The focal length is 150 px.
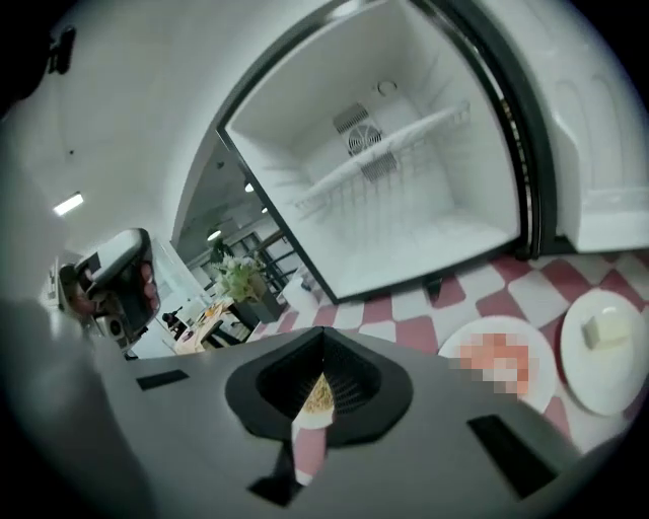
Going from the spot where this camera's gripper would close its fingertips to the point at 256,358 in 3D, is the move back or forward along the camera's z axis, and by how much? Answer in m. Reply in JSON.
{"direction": "back", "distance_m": 0.043}

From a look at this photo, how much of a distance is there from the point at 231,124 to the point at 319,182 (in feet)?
0.679

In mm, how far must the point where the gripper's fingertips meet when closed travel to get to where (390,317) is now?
224

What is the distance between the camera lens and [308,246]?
0.310 m

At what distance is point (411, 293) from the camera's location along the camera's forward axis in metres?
0.289

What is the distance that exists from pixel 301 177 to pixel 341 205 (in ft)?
0.457

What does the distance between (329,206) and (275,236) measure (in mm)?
1032

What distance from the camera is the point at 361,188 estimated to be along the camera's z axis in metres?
0.400

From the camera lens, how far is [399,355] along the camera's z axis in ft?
0.216

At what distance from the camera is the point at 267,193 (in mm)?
257

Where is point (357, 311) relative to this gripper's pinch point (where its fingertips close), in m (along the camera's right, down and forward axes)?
(0.084, 0.076, 0.234)

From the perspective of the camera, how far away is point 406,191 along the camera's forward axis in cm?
36.5

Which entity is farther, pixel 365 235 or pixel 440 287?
pixel 365 235

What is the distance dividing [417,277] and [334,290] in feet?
0.571

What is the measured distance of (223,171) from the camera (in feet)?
9.566

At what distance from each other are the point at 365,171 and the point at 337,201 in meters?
0.116

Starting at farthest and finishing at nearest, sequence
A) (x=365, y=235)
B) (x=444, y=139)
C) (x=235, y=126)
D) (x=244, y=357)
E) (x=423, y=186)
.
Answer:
(x=365, y=235) > (x=423, y=186) > (x=444, y=139) > (x=235, y=126) > (x=244, y=357)

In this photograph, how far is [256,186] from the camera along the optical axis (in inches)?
10.02

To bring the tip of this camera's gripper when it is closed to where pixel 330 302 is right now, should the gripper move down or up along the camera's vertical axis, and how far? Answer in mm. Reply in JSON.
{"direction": "down", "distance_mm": 82}

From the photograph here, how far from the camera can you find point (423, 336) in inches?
8.00

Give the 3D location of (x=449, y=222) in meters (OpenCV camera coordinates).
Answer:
(0.288, -0.077, 0.291)

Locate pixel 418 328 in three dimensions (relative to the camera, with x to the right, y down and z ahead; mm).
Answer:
(157, 122, 219)

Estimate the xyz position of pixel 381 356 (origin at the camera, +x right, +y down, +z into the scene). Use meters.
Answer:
(0.029, 0.050, 0.066)

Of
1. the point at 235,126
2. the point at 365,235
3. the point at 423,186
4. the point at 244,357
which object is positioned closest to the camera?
the point at 244,357

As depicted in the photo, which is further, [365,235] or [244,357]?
[365,235]

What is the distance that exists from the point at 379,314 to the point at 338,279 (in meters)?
0.122

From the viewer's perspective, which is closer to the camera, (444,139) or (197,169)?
(444,139)
